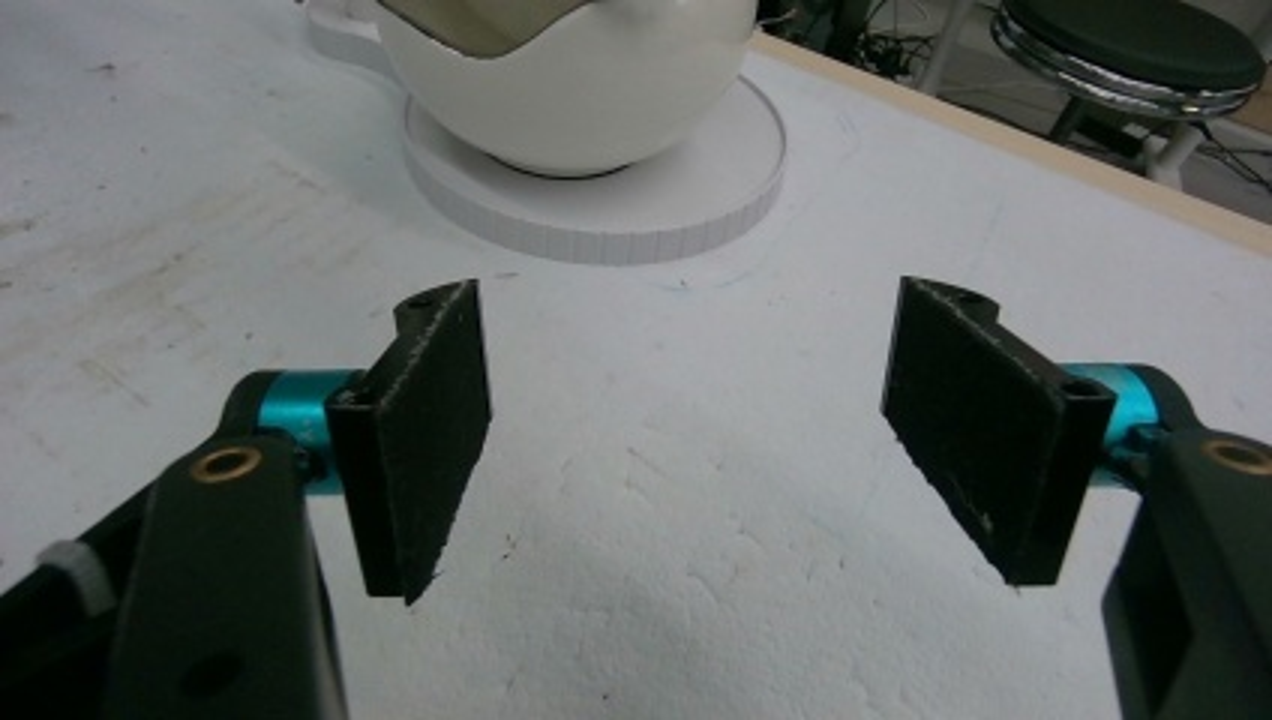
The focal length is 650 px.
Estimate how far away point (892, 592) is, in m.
0.171
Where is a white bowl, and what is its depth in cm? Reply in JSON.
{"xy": [580, 97], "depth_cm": 20.0}
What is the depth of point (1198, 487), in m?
0.064
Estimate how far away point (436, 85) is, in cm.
20.9
